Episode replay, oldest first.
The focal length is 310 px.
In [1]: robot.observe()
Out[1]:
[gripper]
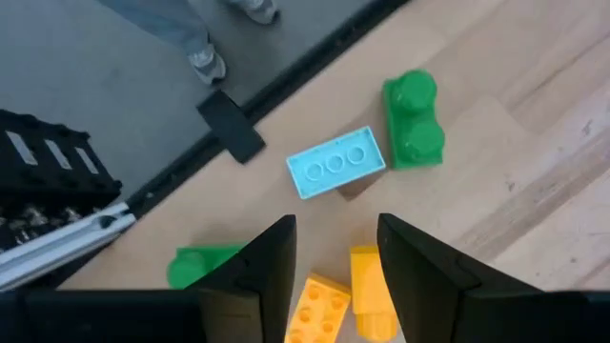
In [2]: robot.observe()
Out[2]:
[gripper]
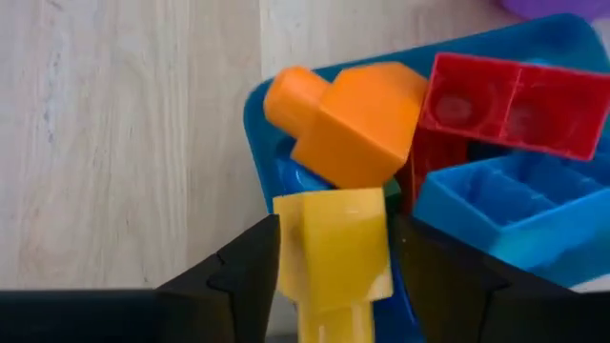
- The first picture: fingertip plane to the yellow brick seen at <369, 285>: 6 cm
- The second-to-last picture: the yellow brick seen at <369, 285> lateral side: right
